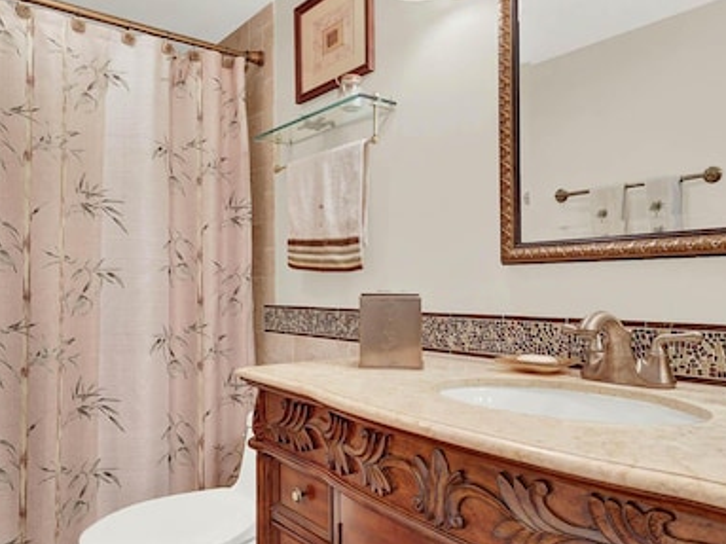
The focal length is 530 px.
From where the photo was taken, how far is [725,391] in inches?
38.7

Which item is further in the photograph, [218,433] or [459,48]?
[218,433]

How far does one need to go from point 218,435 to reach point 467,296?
1.18 m

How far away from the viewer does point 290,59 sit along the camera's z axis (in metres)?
2.05

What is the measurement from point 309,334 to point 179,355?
502 mm

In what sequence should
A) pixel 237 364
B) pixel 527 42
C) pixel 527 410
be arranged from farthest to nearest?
1. pixel 237 364
2. pixel 527 42
3. pixel 527 410

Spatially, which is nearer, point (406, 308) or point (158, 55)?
point (406, 308)

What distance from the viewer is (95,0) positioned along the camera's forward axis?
202 centimetres

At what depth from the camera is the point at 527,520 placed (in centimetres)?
61

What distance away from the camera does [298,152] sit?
2015mm

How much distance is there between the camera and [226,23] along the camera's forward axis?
2285 millimetres

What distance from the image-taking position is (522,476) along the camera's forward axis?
62 cm

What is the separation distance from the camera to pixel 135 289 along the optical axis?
181cm

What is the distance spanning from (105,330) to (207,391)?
0.44m

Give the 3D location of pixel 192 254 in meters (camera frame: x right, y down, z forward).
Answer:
(-0.66, -0.06, 1.97)

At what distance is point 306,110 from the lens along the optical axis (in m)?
1.98

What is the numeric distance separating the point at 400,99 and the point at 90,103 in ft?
3.50

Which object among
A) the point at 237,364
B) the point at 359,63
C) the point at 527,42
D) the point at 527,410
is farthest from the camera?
the point at 237,364

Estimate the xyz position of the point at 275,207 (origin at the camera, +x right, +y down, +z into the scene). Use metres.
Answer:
(-0.36, -0.26, 2.12)

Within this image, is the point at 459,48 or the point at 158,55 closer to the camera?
the point at 459,48

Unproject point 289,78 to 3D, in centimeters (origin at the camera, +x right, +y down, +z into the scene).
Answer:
(-30, -74, 206)

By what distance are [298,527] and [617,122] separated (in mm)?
1046

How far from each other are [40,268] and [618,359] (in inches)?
64.5
